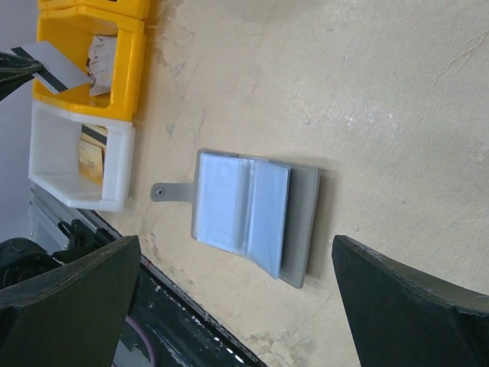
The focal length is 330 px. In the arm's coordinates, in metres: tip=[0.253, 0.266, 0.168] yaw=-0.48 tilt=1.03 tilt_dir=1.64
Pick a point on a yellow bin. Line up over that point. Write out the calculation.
Yellow bin: pixel (89, 21)
Going straight down, the gripper lands at: (361, 222)
Error right in the picture ≈ -0.307 m
Error up in the picture ≈ 0.234 m
Picture right, in the arm's axes = (cos(yaw), sin(yaw)) = (cos(-0.48), sin(-0.48)) = (0.887, -0.462)
Picture up, in the arm's axes = (-sin(yaw), cos(yaw)) = (0.462, 0.887)
Move = error right × picture right + error up × picture up = -0.307 × (0.887, -0.462) + 0.234 × (0.462, 0.887) = (-0.164, 0.349) m
Target = tip + move = (0.253, 0.266) + (-0.164, 0.349) = (0.089, 0.615) m
Distance to move = √((-0.164)² + 0.349²) = 0.386 m
Lined up already (within 0.02 m)? 0.386 ≥ 0.02, so no
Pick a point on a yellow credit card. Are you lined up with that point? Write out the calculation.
Yellow credit card: pixel (91, 153)
Going straight down, the gripper lands at: (361, 222)
Error right in the picture ≈ -0.406 m
Error up in the picture ≈ 0.081 m
Picture right, in the arm's axes = (cos(yaw), sin(yaw)) = (cos(-0.48), sin(-0.48)) = (0.887, -0.462)
Picture up, in the arm's axes = (-sin(yaw), cos(yaw)) = (0.462, 0.887)
Move = error right × picture right + error up × picture up = -0.406 × (0.887, -0.462) + 0.081 × (0.462, 0.887) = (-0.323, 0.259) m
Target = tip + move = (0.253, 0.266) + (-0.323, 0.259) = (-0.070, 0.525) m
Distance to move = √((-0.323)² + 0.259²) = 0.414 m
Lined up (within 0.02 m)? 0.414 ≥ 0.02, so no
